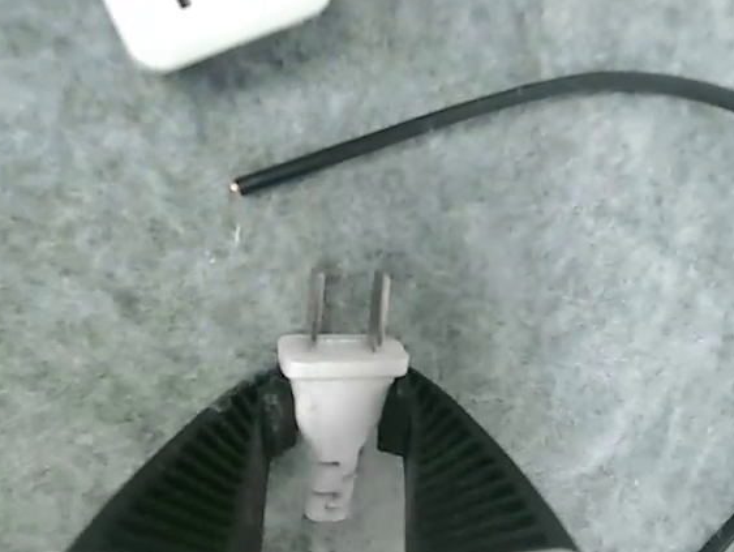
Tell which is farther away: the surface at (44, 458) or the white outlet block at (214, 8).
The surface at (44, 458).
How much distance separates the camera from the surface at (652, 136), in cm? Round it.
13 cm.
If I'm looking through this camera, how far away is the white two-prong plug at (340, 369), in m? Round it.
0.11 m.
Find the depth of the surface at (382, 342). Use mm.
115 mm.
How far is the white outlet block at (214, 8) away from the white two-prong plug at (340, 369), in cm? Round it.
6 cm.
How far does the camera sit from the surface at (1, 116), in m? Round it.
0.09 m.
